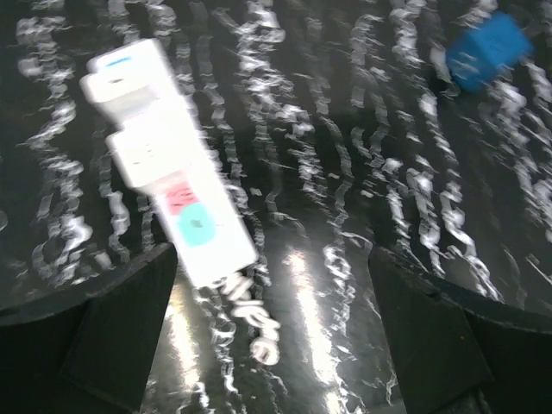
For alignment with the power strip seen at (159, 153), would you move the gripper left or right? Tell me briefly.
Confirmed: left.
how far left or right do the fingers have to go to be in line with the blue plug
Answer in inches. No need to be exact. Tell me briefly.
Around 10 inches to the right.
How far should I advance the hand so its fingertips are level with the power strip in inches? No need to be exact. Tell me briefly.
That'd be 7 inches.
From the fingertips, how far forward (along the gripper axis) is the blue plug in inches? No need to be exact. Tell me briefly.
Something like 13 inches.
